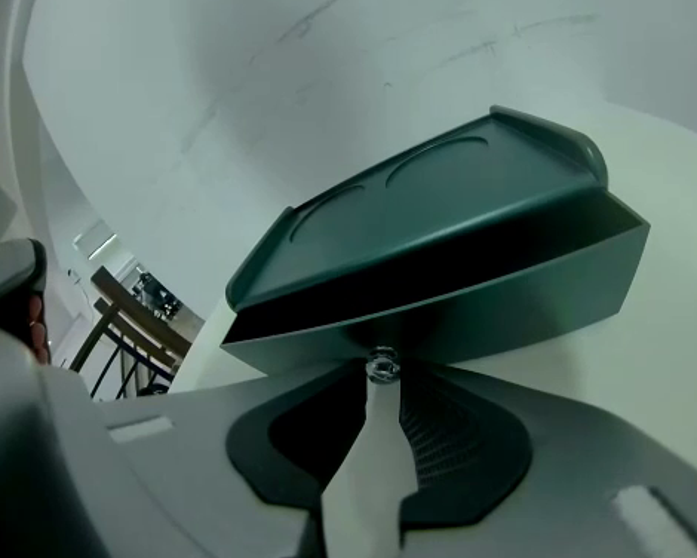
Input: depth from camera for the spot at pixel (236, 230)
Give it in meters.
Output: 0.519 m or so.
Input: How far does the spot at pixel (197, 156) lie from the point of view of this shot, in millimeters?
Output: 391 mm or so.
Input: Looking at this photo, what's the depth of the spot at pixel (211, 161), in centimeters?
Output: It's 39.4 cm away.
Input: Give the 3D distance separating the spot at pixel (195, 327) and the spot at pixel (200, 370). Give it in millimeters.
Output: approx 3047 mm
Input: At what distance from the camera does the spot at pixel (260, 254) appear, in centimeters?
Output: Roughly 20.1 cm from the viewpoint.
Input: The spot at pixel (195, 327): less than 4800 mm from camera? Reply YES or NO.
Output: YES.
